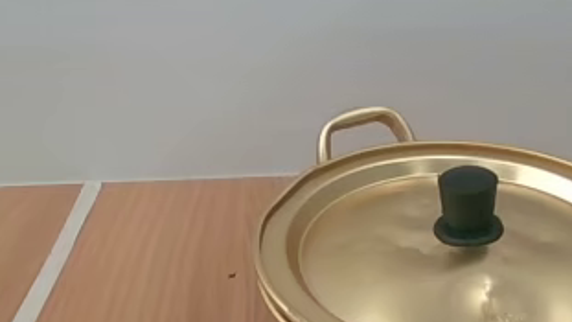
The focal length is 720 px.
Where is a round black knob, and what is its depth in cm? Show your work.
Pixel: (468, 223)
Edges: (469, 166), (469, 245)
Size in pixels = 245 − 166 = 79 px
Real size ≈ 3.1 cm
Distance from the camera = focal length × real size ÷ size in pixels = 720 × 3.1 ÷ 79 = 28.3 cm
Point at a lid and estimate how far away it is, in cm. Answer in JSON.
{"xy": [434, 264], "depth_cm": 27.3}
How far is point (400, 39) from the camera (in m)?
0.45
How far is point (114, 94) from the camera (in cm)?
46.4
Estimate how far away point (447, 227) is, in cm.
28.5
